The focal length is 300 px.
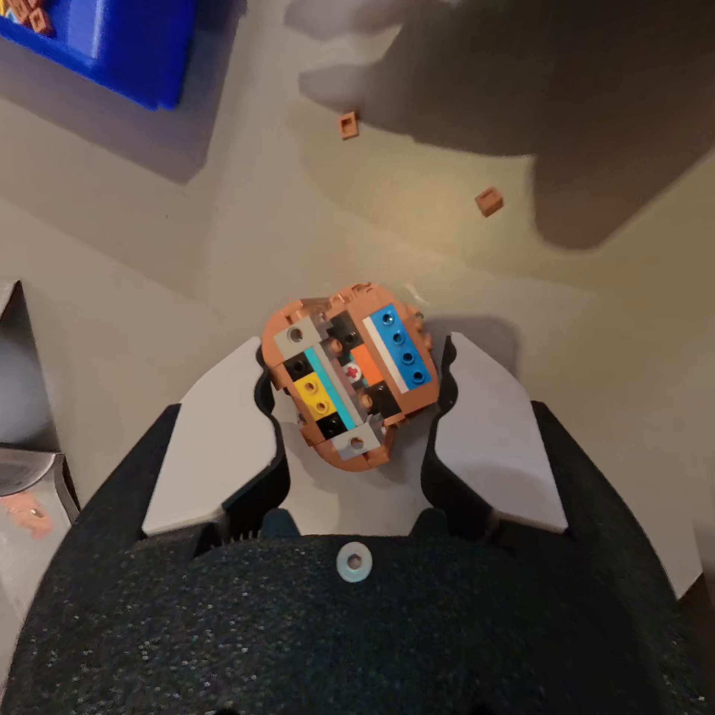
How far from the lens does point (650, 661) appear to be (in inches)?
1.68

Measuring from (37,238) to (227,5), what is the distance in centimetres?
17.9

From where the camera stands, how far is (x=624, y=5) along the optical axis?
4.09 inches

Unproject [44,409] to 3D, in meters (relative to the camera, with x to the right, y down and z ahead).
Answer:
(-0.238, 0.039, 0.228)

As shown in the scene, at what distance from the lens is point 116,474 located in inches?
2.68

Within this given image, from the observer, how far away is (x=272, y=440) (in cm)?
7.6

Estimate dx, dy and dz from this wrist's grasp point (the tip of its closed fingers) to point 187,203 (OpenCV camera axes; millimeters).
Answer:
(-91, -74, 18)

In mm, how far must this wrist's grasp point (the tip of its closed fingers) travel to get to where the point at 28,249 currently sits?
230

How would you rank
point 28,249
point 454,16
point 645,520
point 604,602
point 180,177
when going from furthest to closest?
point 28,249
point 180,177
point 645,520
point 454,16
point 604,602

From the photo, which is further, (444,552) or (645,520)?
(645,520)

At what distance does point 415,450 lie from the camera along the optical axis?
0.160 m

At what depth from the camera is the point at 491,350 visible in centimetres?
14.0

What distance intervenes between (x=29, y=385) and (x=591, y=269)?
1.193 feet

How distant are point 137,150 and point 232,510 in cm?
19.8

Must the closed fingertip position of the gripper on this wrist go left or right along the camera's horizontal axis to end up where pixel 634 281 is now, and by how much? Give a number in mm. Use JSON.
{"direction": "right", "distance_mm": 112}

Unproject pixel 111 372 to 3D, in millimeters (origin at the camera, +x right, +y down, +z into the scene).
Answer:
(-166, 10, 203)

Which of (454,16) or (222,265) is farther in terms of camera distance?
(222,265)

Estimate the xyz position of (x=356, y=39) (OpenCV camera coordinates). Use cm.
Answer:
(-0.1, -13.4, 12.6)

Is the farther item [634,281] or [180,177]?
[180,177]

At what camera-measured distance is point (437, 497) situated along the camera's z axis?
74mm

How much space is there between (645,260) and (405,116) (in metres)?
0.114

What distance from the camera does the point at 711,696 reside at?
5.04 inches

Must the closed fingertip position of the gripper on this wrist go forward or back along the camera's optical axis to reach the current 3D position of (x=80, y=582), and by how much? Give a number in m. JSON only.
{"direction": "back", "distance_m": 0.094}

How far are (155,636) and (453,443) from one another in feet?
0.211

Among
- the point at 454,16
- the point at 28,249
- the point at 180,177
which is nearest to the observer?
the point at 454,16

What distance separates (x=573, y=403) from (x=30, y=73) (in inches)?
13.19

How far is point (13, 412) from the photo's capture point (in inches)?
9.36
